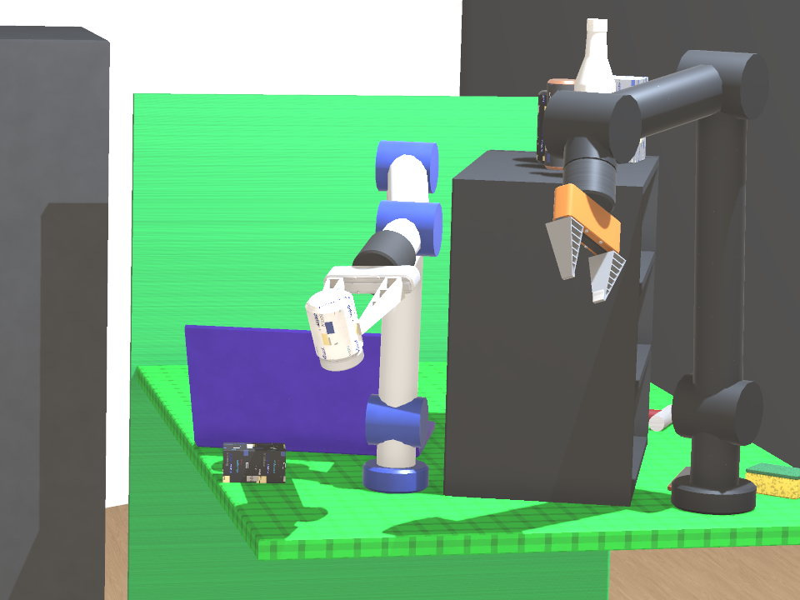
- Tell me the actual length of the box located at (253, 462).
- Approximately 9 centimeters.
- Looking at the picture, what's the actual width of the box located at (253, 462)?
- Approximately 6 centimeters.
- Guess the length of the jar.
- Approximately 11 centimeters.
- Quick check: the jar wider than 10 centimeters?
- No.
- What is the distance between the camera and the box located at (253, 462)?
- Approximately 400 centimeters.
